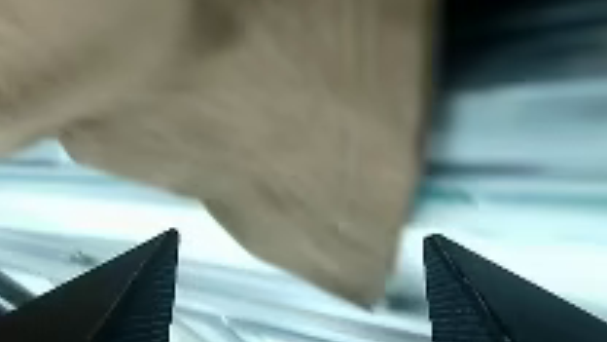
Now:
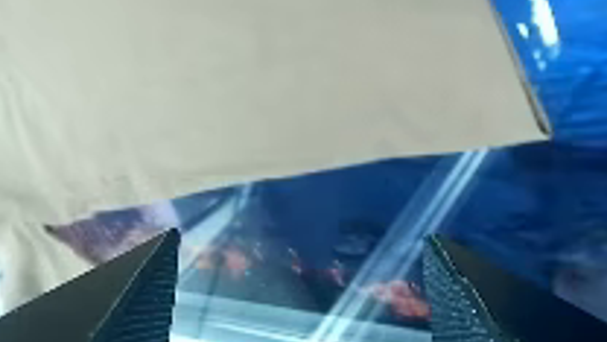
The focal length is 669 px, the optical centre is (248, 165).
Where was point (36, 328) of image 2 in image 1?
on the gripper
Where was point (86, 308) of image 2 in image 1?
on the gripper
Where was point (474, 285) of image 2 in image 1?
on the gripper
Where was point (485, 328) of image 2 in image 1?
on the gripper
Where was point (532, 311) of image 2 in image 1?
on the gripper
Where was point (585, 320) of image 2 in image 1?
on the gripper
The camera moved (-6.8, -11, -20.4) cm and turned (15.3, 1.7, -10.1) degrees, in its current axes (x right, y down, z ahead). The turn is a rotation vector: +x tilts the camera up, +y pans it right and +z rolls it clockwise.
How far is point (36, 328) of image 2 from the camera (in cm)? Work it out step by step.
Same point in image 1: it moves with the camera, so can't triangulate
Estimated depth: about 11.8 cm
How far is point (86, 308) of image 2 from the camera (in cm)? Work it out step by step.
Same point in image 1: it moves with the camera, so can't triangulate
Estimated depth: about 12.9 cm
